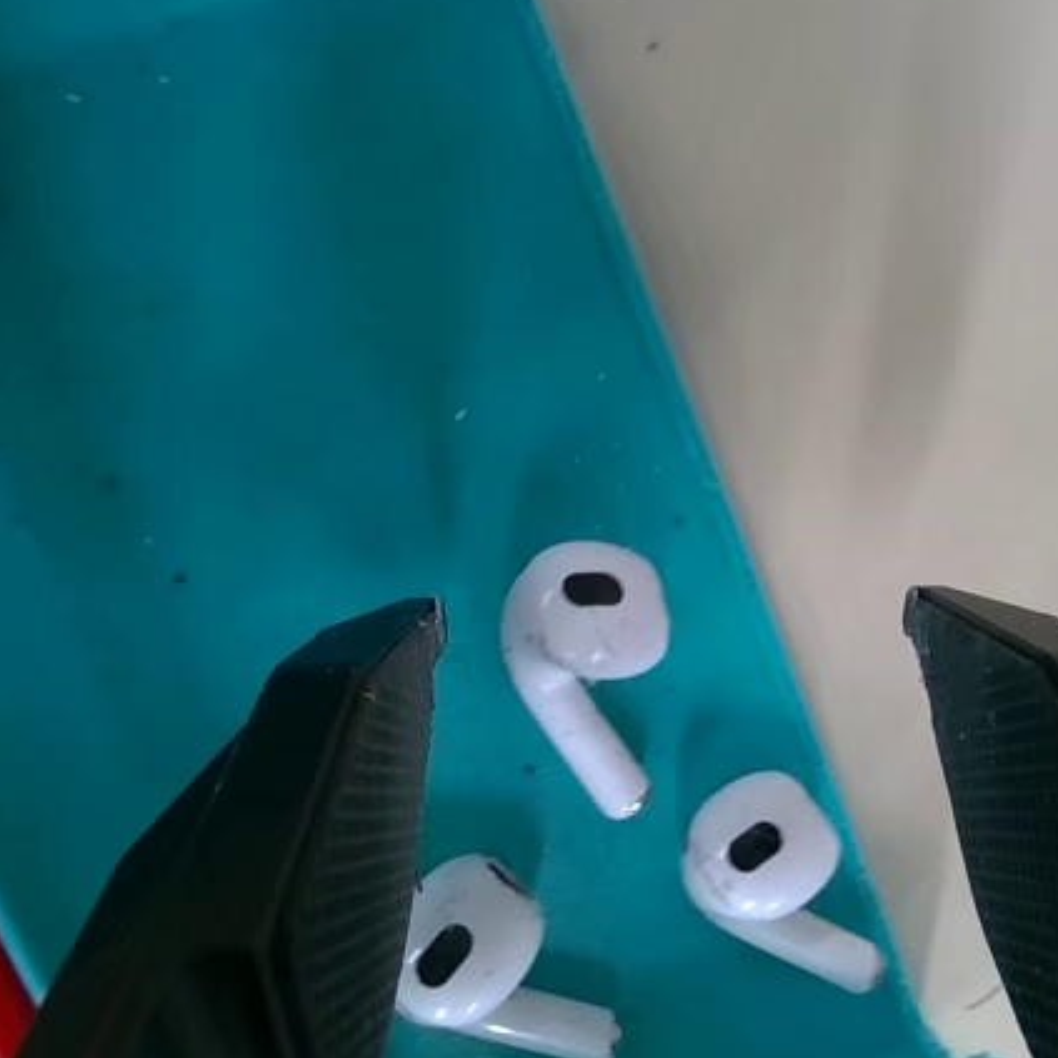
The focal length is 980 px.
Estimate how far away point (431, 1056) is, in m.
0.12
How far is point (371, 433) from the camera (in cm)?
11.9
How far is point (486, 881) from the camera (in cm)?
11.7
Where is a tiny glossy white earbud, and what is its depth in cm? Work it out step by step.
Position in the image: (476, 929)
Edges: (498, 1040), (534, 900)
Apparent size = √((534 − 498)² + (1040 − 900)²) = 145 px
Real size ≈ 1.8 cm
Distance from the camera = focal length × real size / apparent size = 980 × 1.8 / 145 = 12.2 cm
